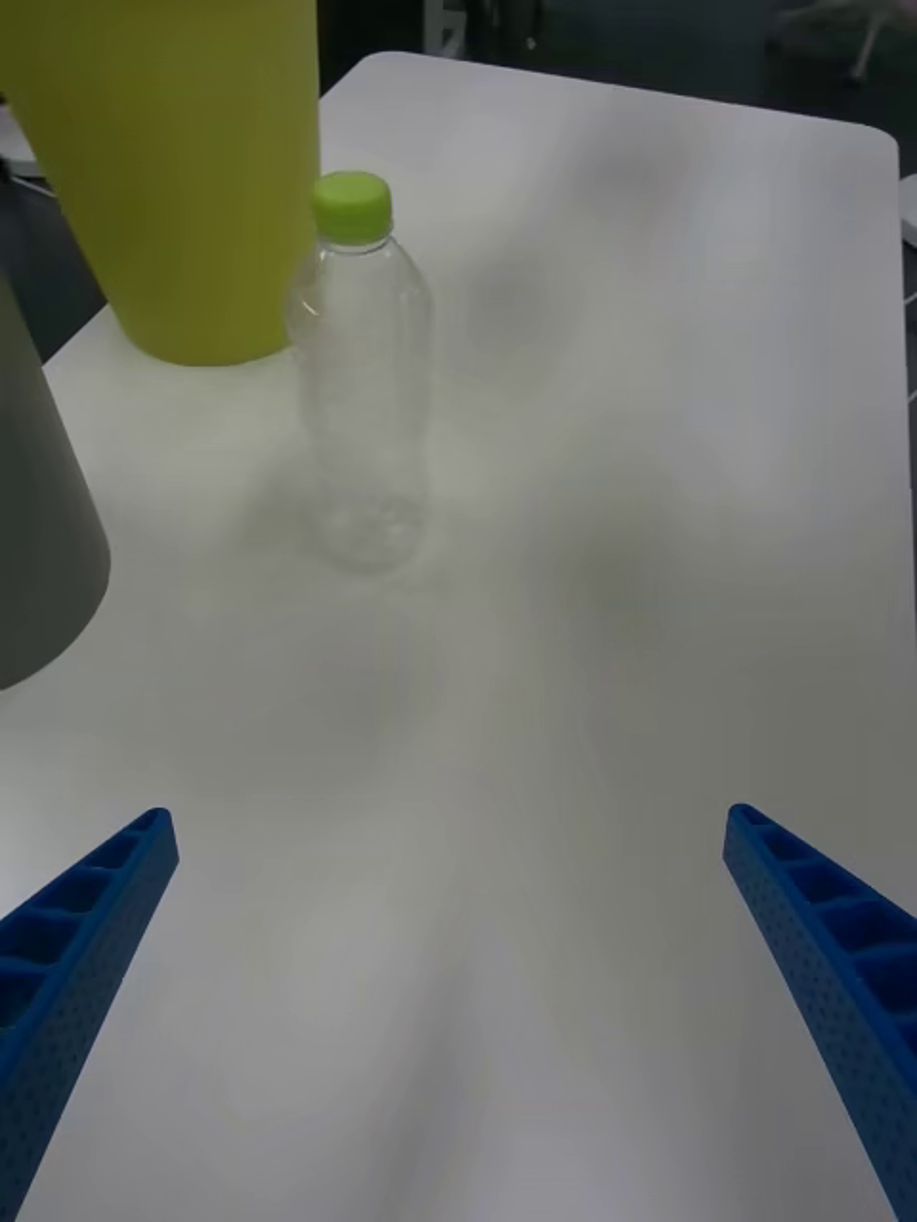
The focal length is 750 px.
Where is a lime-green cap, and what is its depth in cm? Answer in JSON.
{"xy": [344, 205], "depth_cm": 28.1}
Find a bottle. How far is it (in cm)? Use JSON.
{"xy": [362, 333], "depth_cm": 31.3}
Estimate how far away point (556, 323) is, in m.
0.581
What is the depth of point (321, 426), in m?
0.357
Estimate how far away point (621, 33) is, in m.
3.034
